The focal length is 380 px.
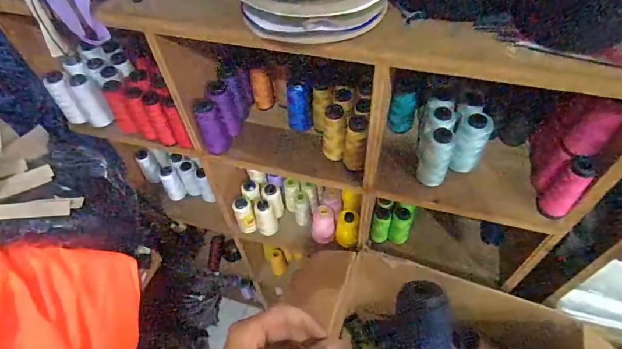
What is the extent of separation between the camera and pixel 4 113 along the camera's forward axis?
2.451 feet

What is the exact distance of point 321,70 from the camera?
686 millimetres

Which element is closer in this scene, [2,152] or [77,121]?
[2,152]

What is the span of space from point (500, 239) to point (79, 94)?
0.99 metres

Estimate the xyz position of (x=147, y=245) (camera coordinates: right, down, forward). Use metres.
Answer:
(-0.399, 0.173, 0.919)

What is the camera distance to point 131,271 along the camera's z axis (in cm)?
86.3

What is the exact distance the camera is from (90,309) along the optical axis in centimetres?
77.5

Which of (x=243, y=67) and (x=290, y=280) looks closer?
(x=243, y=67)

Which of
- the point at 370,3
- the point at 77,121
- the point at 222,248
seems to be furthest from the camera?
the point at 222,248

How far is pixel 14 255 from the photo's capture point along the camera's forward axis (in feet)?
2.33

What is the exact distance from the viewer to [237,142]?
78.1 cm

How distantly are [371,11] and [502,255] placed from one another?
0.70 m

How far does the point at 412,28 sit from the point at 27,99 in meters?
0.77

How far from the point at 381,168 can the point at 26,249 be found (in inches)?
27.64

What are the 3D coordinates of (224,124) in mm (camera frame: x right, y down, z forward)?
(-168, -97, 732)

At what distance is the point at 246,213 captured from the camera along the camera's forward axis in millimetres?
946

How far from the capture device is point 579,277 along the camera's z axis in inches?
28.39

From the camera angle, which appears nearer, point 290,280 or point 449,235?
point 449,235

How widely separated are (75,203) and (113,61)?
296 mm

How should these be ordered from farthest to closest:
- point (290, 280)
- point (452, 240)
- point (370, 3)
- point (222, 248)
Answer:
point (222, 248) → point (290, 280) → point (452, 240) → point (370, 3)

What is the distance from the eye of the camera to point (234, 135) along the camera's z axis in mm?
763

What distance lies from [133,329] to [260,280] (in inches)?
18.24

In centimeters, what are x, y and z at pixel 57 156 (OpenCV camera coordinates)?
(-54.1, -3.9, 80.5)
